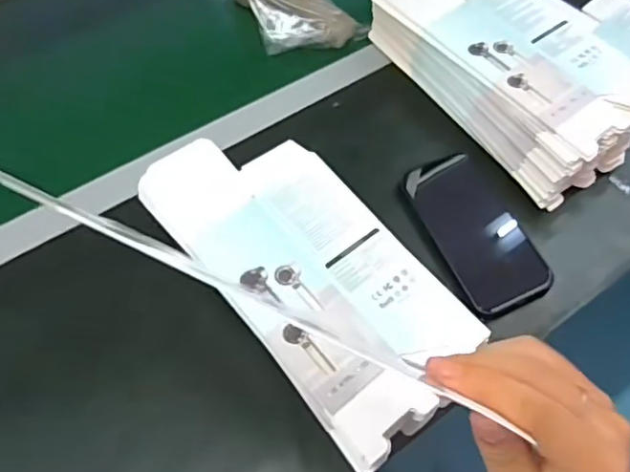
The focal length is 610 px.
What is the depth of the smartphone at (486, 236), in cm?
52.3
